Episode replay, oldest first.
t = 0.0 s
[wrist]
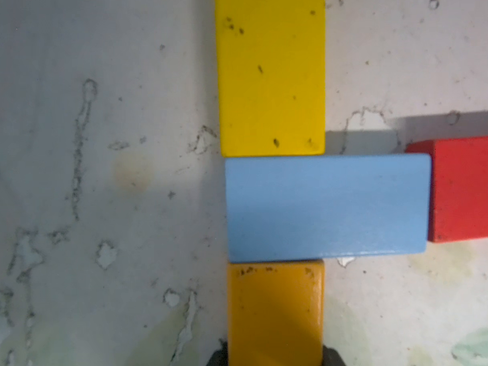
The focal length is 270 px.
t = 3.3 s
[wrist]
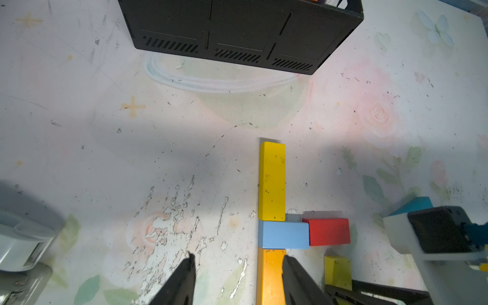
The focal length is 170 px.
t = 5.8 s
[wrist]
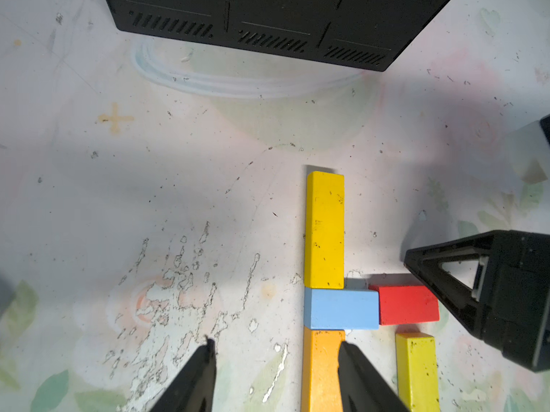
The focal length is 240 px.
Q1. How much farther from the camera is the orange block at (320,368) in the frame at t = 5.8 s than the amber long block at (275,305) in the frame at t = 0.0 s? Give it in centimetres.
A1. 10.5 cm

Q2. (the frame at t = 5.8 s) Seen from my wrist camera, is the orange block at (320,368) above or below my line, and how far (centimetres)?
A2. 9.7 cm down

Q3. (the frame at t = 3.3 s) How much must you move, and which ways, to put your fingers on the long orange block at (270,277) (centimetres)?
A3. 3.4 cm to the right; 10.6 cm down; 5.1 cm forward

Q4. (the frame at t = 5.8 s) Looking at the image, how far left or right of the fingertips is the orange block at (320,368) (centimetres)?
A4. 3.2 cm to the right

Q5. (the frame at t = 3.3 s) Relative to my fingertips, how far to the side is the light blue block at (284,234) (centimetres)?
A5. 5.2 cm to the right

